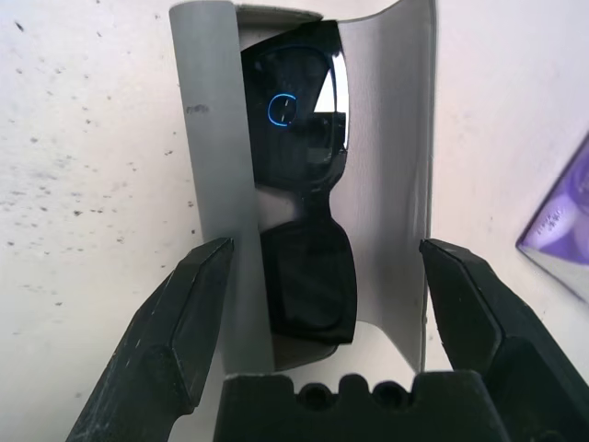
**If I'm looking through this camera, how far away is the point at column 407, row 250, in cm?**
The depth of the point at column 407, row 250 is 15.1cm.

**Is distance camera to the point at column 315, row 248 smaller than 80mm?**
No.

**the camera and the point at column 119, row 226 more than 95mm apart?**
Yes.

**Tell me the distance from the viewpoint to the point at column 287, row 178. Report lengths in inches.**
The point at column 287, row 178 sits 5.8in from the camera.

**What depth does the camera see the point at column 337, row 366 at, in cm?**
In this image, the depth of the point at column 337, row 366 is roughly 21.1cm.

